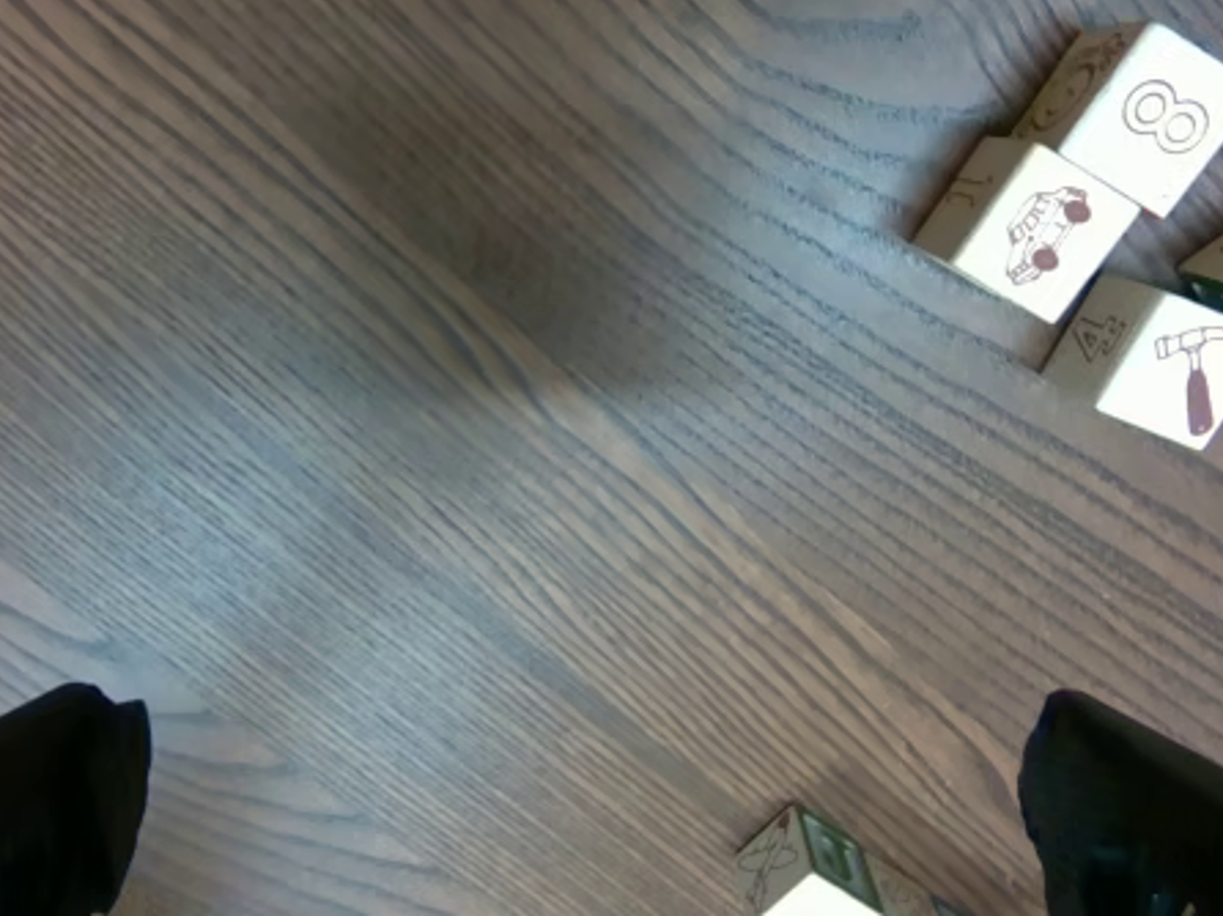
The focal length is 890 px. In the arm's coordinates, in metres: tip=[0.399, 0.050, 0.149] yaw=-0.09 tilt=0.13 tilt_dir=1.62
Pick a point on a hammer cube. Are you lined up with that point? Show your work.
Hammer cube: at (1158, 357)
Going straight down, the gripper lands at: (562, 364)
Error right in the image ≈ 0.140 m
Error up in the image ≈ 0.012 m
Image right, in the arm's axes = (cos(yaw), sin(yaw)) = (cos(-0.09), sin(-0.09)) = (0.996, -0.090)
Image up, in the arm's axes = (-sin(yaw), cos(yaw)) = (0.090, 0.996)
Move = error right × image right + error up × image up = 0.140 × (0.996, -0.090) + 0.012 × (0.090, 0.996) = (0.141, -0.001) m
New position = tip + move = (0.399, 0.050) + (0.141, -0.001) = (0.540, 0.049) m
Distance to move = √(0.141² + (-0.001)²) = 0.141 m
Lined up (within 0.02 m)? 0.141 ≥ 0.02, so no
